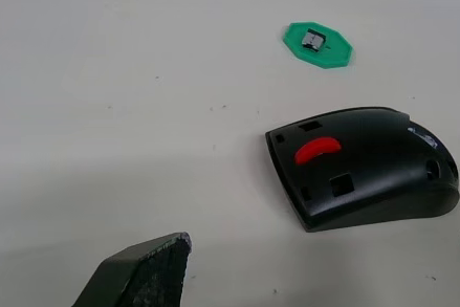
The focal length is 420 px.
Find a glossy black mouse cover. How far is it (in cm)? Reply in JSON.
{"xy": [353, 167], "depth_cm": 17.9}
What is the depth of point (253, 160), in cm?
19.4
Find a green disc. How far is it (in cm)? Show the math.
Pixel: (313, 43)
Endpoints: (286, 32), (350, 57)
Size in pixels = √((350 - 286)² + (57 - 32)²) = 69 px
True size ≈ 4.5 cm
Distance = focal length · true size / size in pixels = 420 · 4.5 / 69 = 27.4 cm
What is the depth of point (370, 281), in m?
0.171
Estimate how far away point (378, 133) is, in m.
0.192
